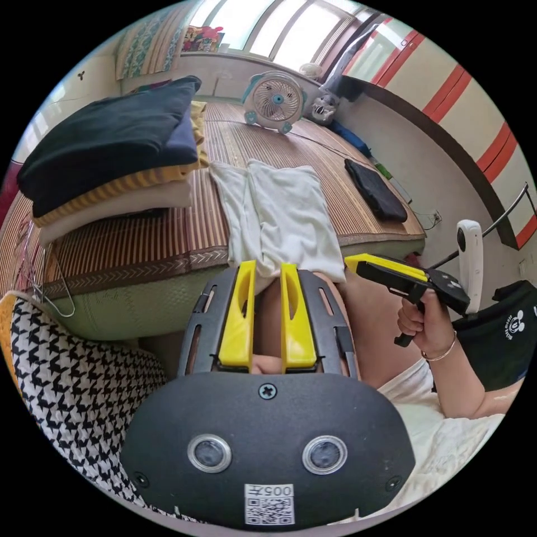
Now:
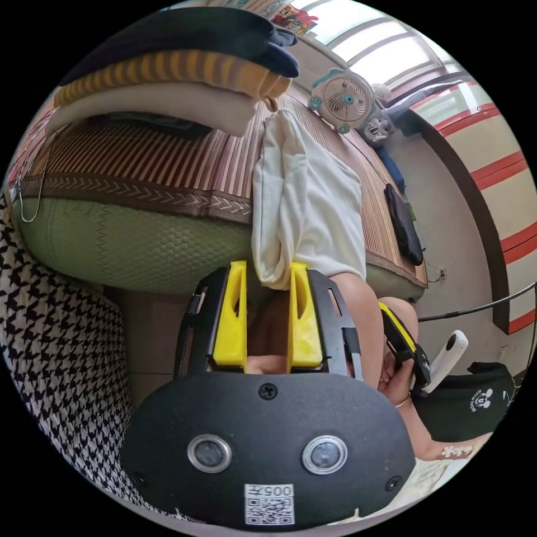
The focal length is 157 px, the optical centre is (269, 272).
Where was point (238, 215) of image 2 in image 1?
[211, 261]
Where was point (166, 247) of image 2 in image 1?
[175, 299]
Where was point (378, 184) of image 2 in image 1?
[337, 163]
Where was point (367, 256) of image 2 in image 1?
[339, 240]
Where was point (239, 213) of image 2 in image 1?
[212, 259]
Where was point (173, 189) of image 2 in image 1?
[163, 260]
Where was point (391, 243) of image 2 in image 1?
[364, 214]
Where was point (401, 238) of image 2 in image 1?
[374, 205]
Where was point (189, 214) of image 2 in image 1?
[180, 273]
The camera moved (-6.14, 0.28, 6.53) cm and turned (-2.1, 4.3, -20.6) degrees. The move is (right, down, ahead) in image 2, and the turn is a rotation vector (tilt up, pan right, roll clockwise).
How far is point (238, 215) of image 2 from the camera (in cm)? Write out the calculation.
Same point in image 1: (211, 261)
Lens distortion: small
Corrected for the turn = (211, 261) rotated by (2.1, -4.3, 20.6) degrees = (206, 232)
Disparity in x = 206 − 238 = -32 px
Pixels from centre = 206 − 269 = -63 px
Depth = (focal length × move right − pixels from centre × move ahead) / disparity = (157 × (-6.14) − (-63) × 6.53) / (-32) = (-963.98 − (-411.39)) / (-32) = -552.59 / (-32) = 17.3 cm
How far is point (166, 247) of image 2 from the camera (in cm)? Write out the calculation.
Same point in image 1: (175, 299)
Lens distortion: too large to triangulate
Estimated depth ≈ 14.1 cm
